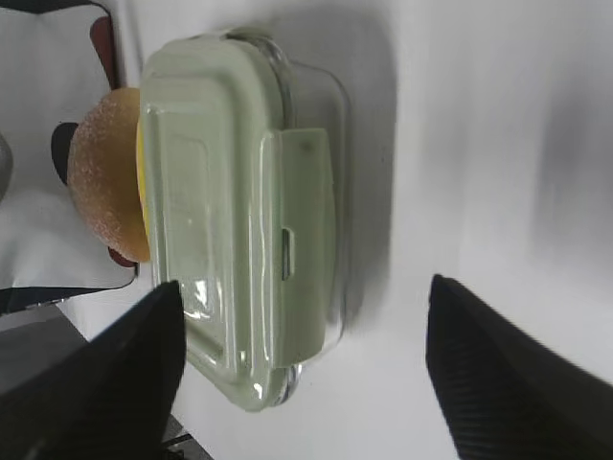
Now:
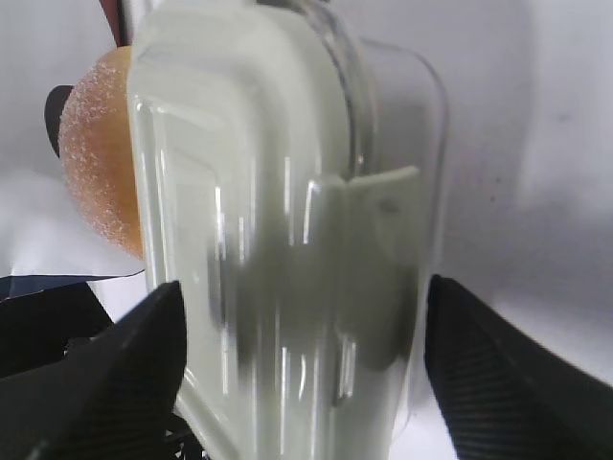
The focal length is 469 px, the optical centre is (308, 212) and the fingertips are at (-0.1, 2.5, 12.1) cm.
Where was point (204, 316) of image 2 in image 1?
[196, 254]
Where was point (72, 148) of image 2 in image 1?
[82, 163]
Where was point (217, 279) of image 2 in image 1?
[205, 217]
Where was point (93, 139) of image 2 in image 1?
[99, 155]
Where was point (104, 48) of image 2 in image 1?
[101, 94]
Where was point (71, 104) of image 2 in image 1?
[81, 130]
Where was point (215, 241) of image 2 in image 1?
[204, 191]
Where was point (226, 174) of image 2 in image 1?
[211, 142]
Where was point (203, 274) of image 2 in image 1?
[195, 216]
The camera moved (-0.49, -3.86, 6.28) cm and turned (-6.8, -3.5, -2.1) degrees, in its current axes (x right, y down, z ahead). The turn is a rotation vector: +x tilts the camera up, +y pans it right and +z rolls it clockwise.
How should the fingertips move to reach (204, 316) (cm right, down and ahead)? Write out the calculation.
Same point in image 1: (196, 254)
Lens distortion: small
With the camera's turn undone = (196, 254) rotated by (6.8, 3.5, 2.1) degrees = (226, 194)
Parallax in y = 194 - 316 = -122 px
Pixels from centre = 194 - 212 = -18 px
Depth = (focal length * move down - pixels from centre * move ahead) / parallax = (469 * (-3.86) - (-18) * 6.28) / (-122) = (-1810.34 - (-113.04)) / (-122) = -1697.3 / (-122) = 13.9 cm
Right of the camera = (x - centre x) * depth / focal length = (204 - 308) * 13.9 / 469 = -3.1 cm
Down from the camera = (y - centre y) * depth / focal length = (316 - 212) * 13.9 / 469 = 3.1 cm
From the fingertips = (right, down, depth) - fingertips = (-3.1, 3.1, 13.9) - (-0.1, 2.5, 12.1) = (-3.0, 0.6, 1.8) cm
Between the fingers? maybe
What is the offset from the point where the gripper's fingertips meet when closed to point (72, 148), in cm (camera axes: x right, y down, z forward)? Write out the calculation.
Same point in image 1: (82, 163)
Lens distortion: small
With the camera's turn undone = (82, 163) rotated by (6.8, 3.5, 2.1) degrees = (115, 100)
Parallax in y = 100 - 148 = -48 px
Pixels from centre = 100 - 212 = -112 px
Depth = (focal length * move down - pixels from centre * move ahead) / parallax = (469 * (-3.86) - (-112) * 6.28) / (-48) = (-1810.34 - (-703.36)) / (-48) = -1106.98 / (-48) = 23.1 cm
Right of the camera = (x - centre x) * depth / focal length = (72 - 308) * 23.1 / 469 = -11.6 cm
Down from the camera = (y - centre y) * depth / focal length = (148 - 212) * 23.1 / 469 = -3.2 cm
From the fingertips = (right, down, depth) - fingertips = (-11.6, -3.2, 23.1) - (-0.1, 2.5, 12.1) = (-11.5, -5.7, 11.0) cm
Between the fingers? no
